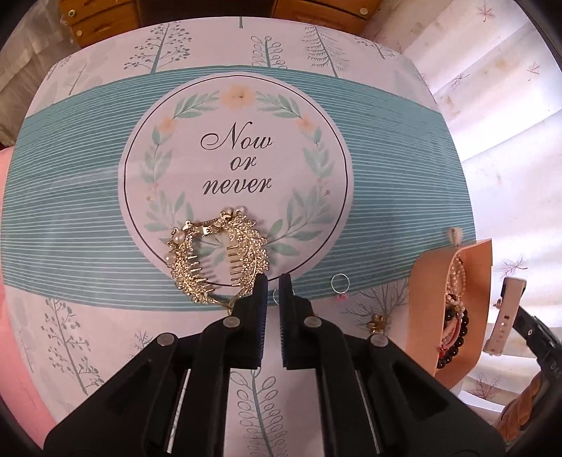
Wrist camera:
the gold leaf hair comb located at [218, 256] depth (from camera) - 5.9 inches
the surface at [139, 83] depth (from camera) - 6.1 inches
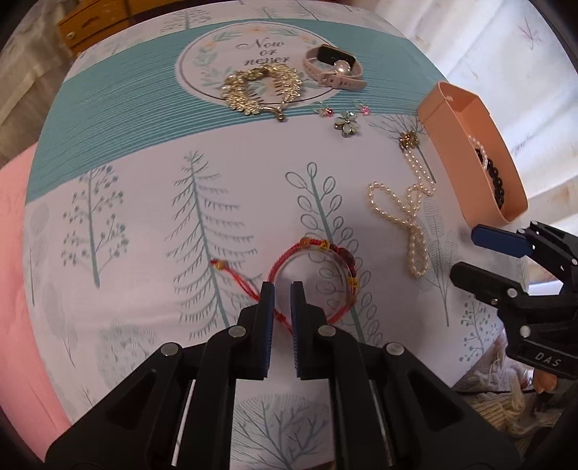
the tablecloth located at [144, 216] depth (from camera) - 5.5 inches
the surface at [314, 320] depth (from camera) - 3.4 inches
